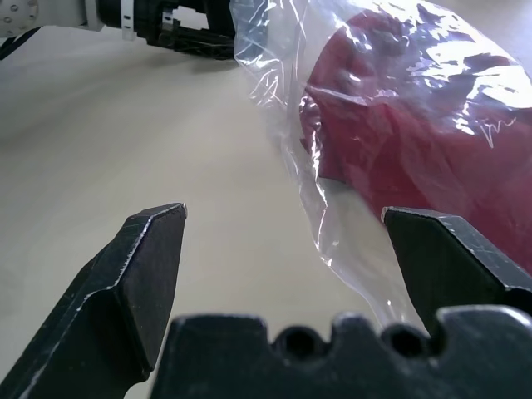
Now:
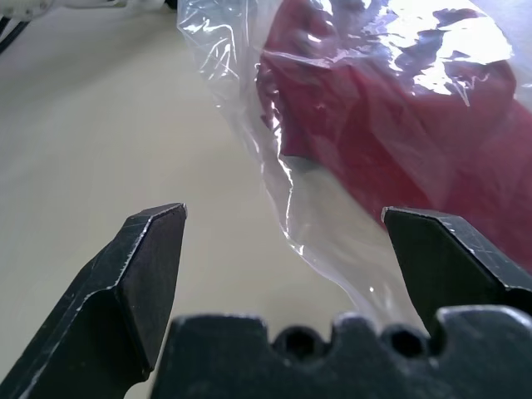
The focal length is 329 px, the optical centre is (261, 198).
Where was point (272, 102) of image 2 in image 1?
[314, 131]
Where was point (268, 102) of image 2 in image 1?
[310, 131]
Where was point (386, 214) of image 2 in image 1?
on the gripper
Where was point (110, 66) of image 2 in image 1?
[171, 87]
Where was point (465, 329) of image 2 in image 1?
on the gripper
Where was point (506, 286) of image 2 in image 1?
on the gripper
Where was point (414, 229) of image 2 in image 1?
on the gripper
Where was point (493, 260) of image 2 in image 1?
on the gripper
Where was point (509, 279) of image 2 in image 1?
on the gripper
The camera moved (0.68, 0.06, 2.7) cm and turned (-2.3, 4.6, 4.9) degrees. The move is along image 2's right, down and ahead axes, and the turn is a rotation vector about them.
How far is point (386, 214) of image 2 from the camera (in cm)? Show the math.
In image 1: it moves with the camera, so can't triangulate
Estimated depth ≈ 10.2 cm
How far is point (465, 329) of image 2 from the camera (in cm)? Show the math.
In image 1: it moves with the camera, so can't triangulate
Estimated depth ≈ 5.1 cm
